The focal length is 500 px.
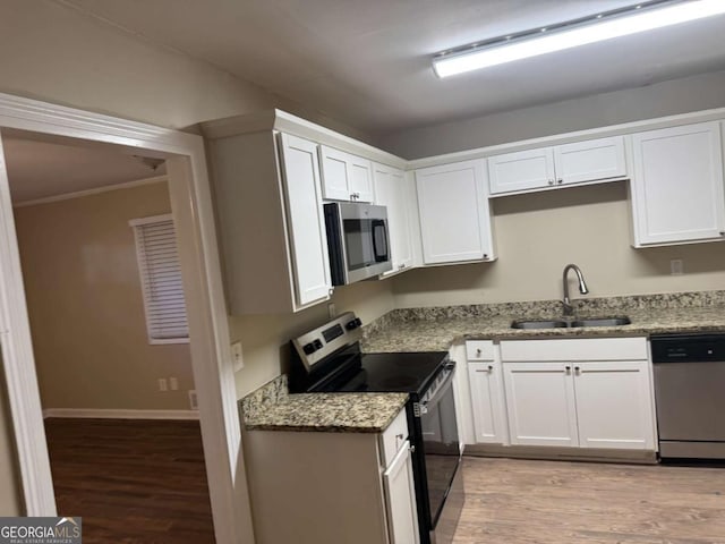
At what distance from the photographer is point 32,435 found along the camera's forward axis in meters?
1.37

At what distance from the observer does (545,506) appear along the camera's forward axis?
2.79 metres

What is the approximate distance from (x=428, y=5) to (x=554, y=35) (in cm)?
69

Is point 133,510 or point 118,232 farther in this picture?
point 118,232

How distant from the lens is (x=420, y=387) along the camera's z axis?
7.69 feet

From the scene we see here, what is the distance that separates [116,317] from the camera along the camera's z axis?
5.11 meters

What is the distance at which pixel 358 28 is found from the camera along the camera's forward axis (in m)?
2.02

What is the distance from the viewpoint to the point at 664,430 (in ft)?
9.96

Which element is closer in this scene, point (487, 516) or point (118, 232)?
point (487, 516)

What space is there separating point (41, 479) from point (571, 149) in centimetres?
335

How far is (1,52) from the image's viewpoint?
1391 mm

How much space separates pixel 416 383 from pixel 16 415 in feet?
5.22

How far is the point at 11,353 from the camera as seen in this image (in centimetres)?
134

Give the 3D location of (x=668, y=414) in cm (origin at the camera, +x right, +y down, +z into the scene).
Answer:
(183, 85, 301)

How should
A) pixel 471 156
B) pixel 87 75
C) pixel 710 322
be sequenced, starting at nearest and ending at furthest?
pixel 87 75 → pixel 710 322 → pixel 471 156

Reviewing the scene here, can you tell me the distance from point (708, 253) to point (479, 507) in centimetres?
233

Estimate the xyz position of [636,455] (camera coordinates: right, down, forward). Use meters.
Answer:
(1.70, 1.14, 3.13)

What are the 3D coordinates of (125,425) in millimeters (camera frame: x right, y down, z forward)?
(-2311, 1495, 4914)

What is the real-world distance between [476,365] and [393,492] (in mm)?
1570

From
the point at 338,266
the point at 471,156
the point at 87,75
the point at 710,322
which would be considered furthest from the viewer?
the point at 471,156

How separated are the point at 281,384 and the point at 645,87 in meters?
3.09

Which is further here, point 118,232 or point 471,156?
point 118,232

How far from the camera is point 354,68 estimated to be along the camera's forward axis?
2.48 metres
